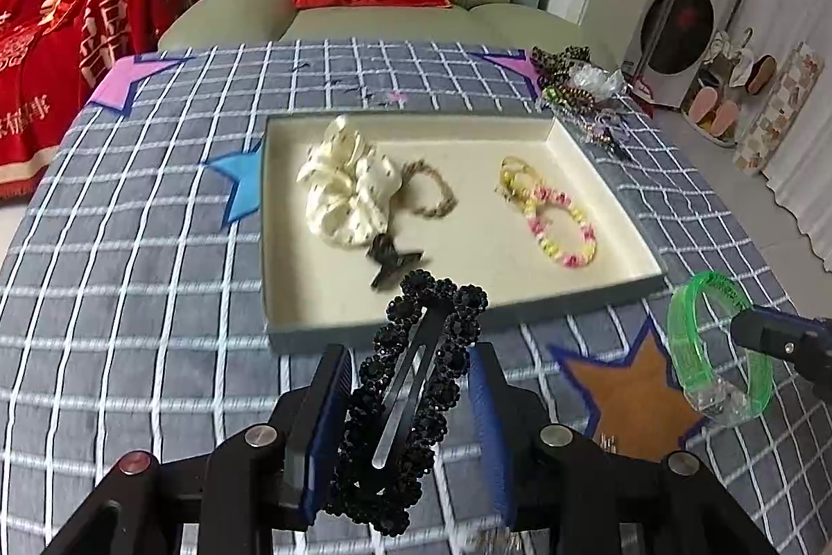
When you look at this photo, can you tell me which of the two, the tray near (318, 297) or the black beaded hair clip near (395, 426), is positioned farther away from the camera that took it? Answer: the tray
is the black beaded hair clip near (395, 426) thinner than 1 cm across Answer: no
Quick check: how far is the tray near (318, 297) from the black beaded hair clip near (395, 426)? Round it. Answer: 17 cm
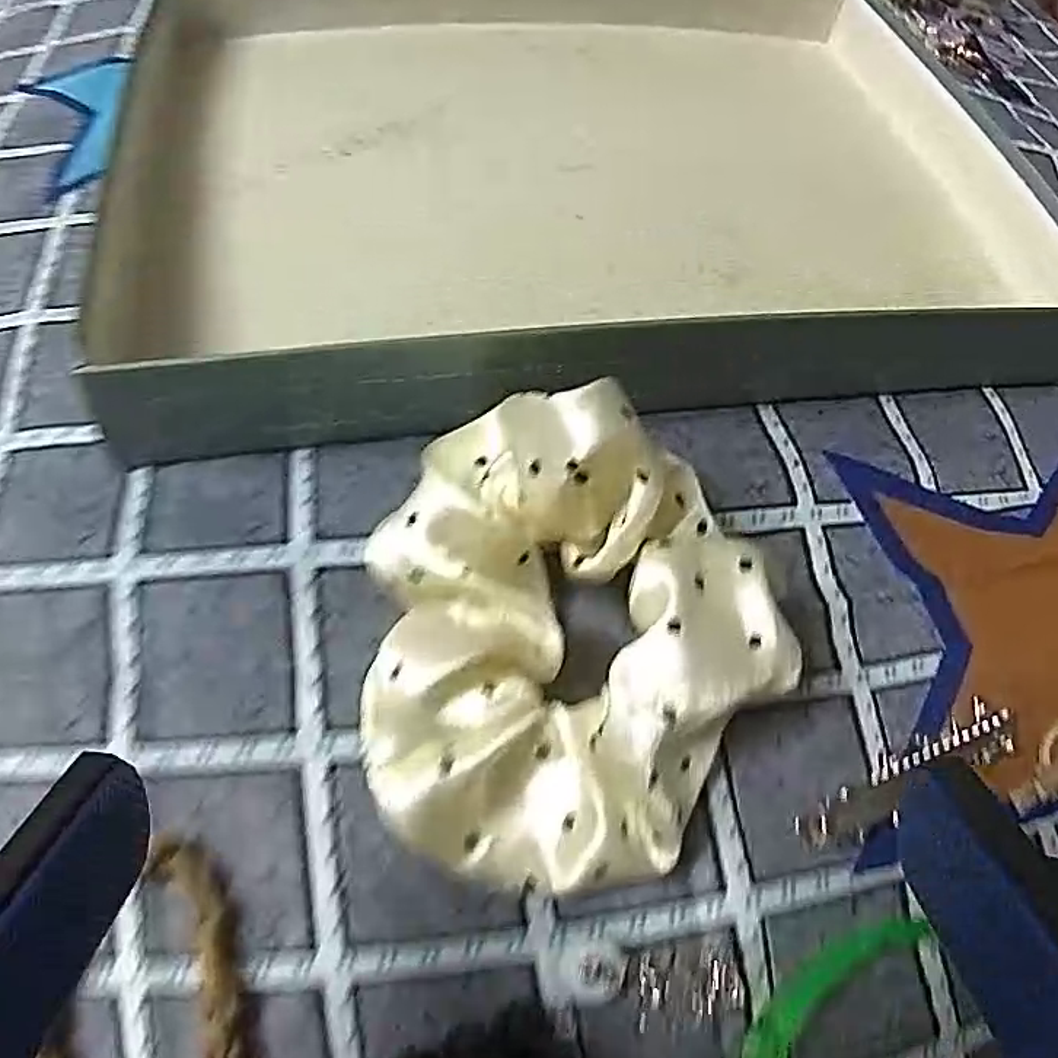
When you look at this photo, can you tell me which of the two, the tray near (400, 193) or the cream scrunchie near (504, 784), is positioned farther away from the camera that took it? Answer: the tray
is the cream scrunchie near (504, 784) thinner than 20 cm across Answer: yes
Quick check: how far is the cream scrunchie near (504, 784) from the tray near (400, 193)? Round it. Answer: 18 cm
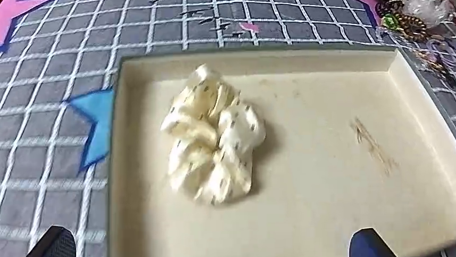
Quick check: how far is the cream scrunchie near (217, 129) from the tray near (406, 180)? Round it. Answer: 17 cm
